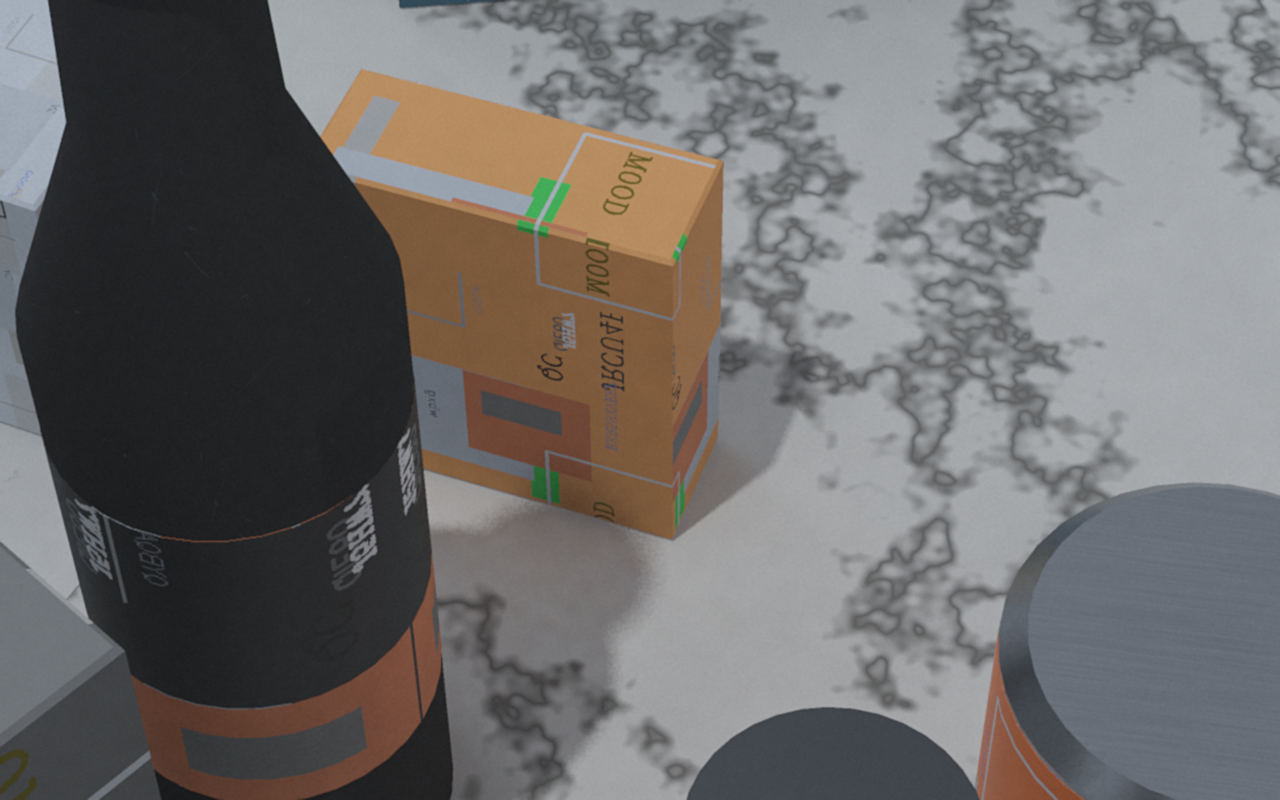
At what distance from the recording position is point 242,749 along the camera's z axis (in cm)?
50.1

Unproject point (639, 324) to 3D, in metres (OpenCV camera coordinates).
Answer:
(0.000, -0.014, 0.552)

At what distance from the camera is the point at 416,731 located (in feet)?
1.723

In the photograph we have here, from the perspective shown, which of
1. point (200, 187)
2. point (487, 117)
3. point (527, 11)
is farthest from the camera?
point (527, 11)

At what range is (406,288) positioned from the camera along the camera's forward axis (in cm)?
56.9

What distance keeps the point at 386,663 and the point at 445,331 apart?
0.308 feet

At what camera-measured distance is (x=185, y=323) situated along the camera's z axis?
0.429m

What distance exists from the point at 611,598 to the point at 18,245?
0.443 ft

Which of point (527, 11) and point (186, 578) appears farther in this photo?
point (527, 11)

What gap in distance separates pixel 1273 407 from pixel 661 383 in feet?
0.464

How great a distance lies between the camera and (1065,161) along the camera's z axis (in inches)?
26.31

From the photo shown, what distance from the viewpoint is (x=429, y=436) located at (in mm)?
603

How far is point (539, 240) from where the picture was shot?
0.545 meters

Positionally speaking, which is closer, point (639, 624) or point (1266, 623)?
point (1266, 623)

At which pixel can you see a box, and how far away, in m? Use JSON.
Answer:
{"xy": [548, 296], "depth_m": 0.556}

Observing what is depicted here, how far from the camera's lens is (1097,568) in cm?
44.4

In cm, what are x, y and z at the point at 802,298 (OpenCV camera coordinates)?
(3.5, -2.2, 64.2)

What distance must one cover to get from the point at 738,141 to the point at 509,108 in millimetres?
121
